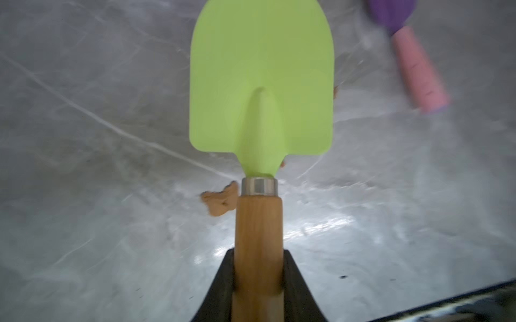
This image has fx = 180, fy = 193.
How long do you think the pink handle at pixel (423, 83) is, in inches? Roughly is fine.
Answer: 4 in.
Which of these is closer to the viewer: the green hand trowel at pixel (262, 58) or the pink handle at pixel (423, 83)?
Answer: The green hand trowel.
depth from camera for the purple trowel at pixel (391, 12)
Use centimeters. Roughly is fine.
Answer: 23 cm.
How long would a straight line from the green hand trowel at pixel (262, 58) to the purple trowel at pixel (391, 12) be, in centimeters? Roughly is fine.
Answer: 25 cm.
